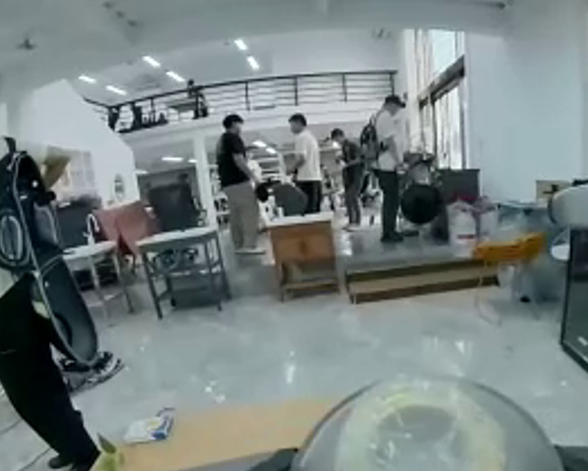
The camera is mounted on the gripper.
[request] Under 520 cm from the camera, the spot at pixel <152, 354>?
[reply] yes
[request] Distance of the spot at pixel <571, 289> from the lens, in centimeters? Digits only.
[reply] 155.0
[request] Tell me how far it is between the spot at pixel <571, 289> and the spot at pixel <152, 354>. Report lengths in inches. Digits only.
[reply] 126.3
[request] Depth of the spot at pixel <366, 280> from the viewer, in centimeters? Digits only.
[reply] 346.3
